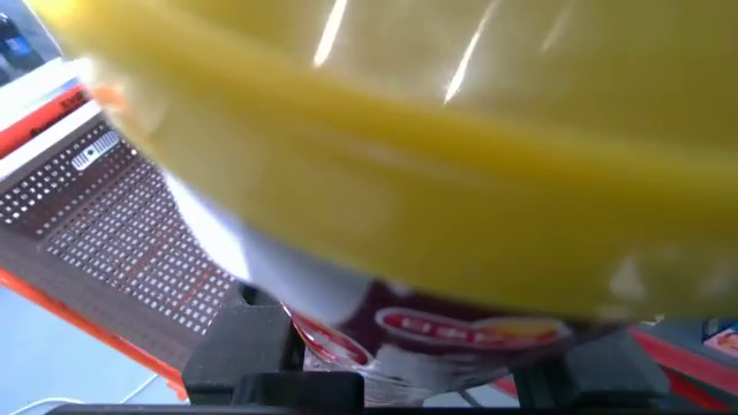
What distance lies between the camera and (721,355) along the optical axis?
2.127ft

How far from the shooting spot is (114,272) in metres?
0.457

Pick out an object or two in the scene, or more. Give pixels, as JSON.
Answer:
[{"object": "yellow lid", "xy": [381, 104]}]

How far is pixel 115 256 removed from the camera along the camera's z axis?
470 millimetres

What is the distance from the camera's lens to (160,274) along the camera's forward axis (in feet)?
1.495

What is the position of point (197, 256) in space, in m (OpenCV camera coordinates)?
(-0.217, 0.054, 0.479)

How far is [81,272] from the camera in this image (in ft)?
1.501

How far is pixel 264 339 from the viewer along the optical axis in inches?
2.98

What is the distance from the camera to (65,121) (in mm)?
511

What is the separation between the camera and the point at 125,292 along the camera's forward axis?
442 mm

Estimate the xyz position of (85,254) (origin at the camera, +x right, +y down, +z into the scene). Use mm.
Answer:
(-356, 51, 470)
